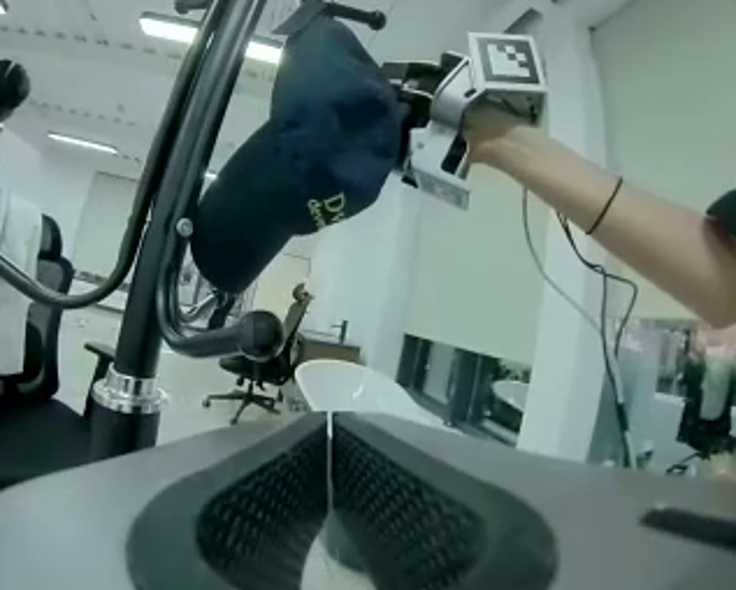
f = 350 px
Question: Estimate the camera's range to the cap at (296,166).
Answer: 228 mm

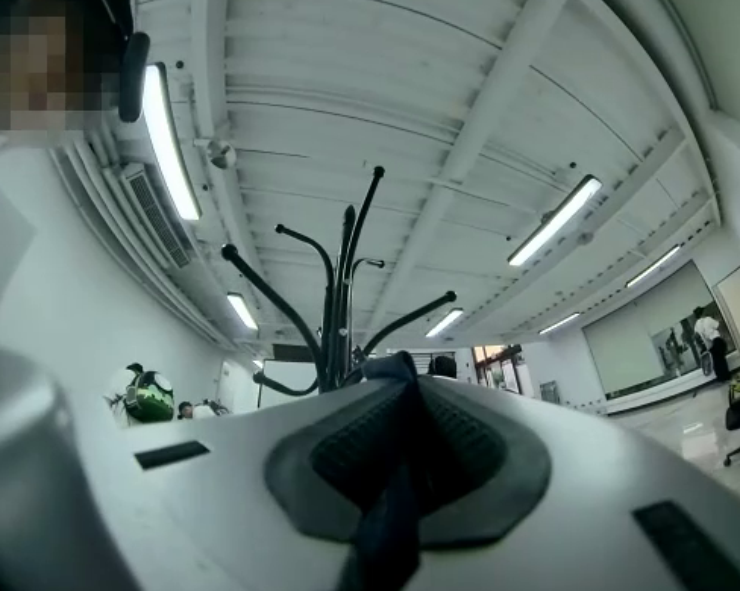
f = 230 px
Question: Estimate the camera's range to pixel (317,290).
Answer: 3468 mm

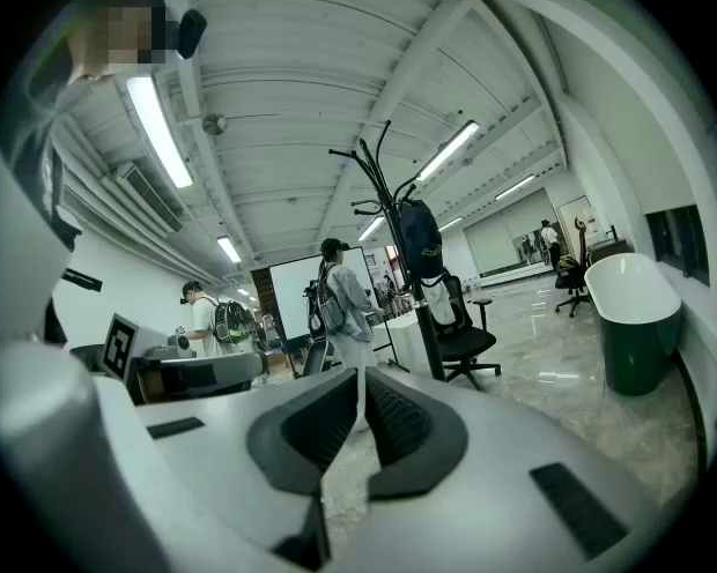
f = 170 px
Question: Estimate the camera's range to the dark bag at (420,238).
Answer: 529 mm

